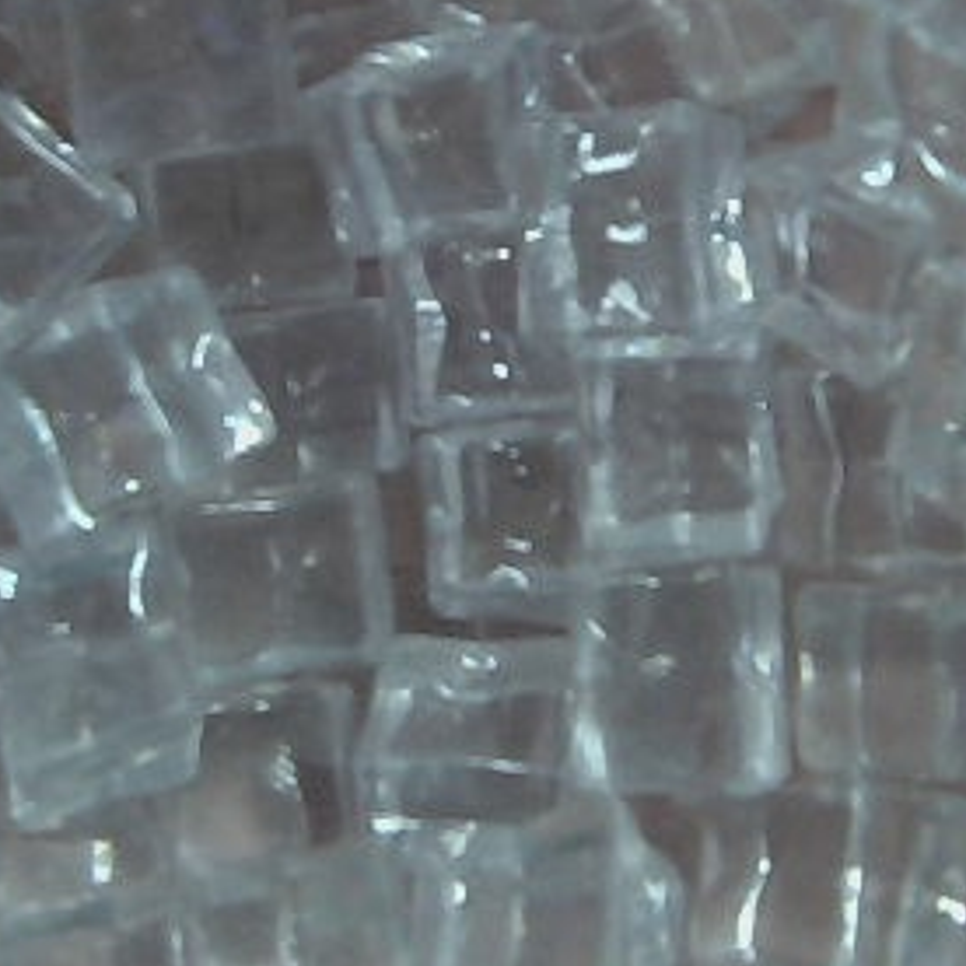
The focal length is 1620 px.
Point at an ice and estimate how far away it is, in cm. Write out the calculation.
Location: (957, 684)
Edge pixels: (934, 779), (946, 587)
Apparent size = sqrt((946 - 934)^2 + (779 - 587)^2) = 192 px
Physical size ≈ 2.2 cm
Distance from the camera = focal length * physical size / apparent size = 1620 * 2.2 / 192 = 18.6 cm
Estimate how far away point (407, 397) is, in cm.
18.5
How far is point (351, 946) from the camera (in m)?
0.182
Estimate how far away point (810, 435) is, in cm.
18.3
